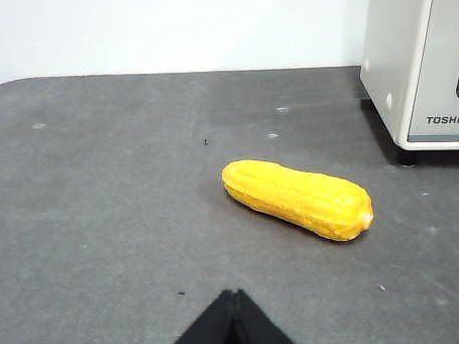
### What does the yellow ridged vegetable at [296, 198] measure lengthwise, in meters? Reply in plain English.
0.129 m, roughly.

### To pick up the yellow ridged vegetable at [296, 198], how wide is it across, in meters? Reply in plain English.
0.041 m wide.

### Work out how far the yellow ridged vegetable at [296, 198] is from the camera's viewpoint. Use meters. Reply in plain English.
Depth: 0.345 m.

